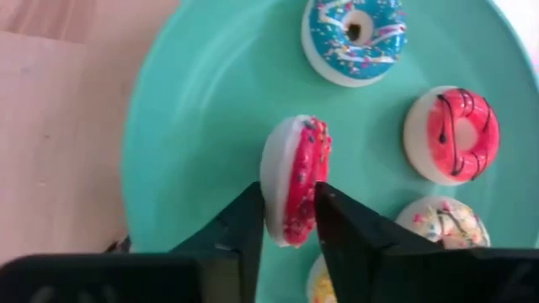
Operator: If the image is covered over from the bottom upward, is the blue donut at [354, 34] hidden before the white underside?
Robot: No.
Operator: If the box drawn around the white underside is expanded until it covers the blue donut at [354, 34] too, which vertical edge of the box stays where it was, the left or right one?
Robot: Left.
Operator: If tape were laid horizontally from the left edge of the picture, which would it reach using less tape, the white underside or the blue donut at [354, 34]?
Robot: The white underside.
